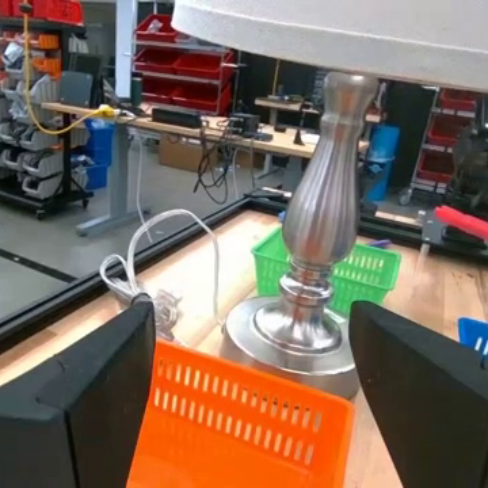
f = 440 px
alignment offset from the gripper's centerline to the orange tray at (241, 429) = right: 7 mm, then down: 161 mm
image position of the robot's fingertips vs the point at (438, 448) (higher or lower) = higher
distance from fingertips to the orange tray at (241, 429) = 214 mm
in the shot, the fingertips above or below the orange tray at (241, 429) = above
